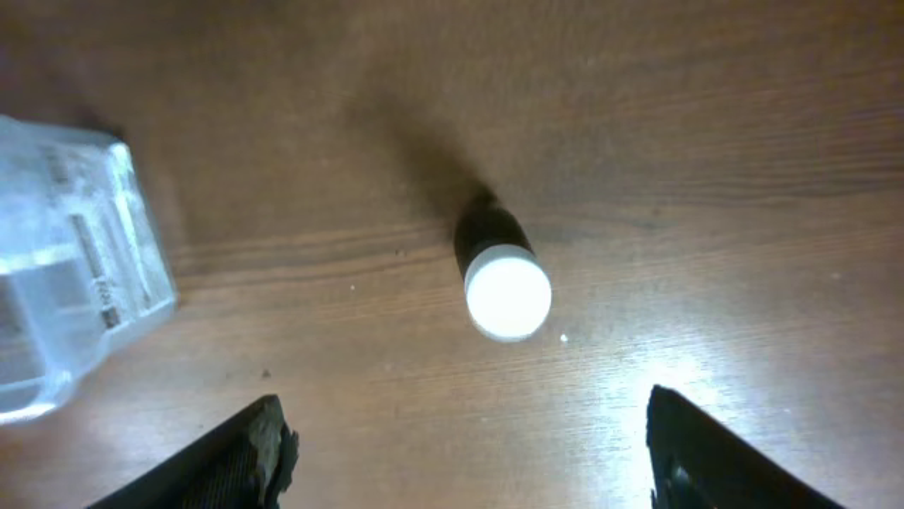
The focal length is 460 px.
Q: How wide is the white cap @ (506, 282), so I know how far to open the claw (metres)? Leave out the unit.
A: 0.030
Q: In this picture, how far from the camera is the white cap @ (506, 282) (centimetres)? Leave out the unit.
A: 15.9
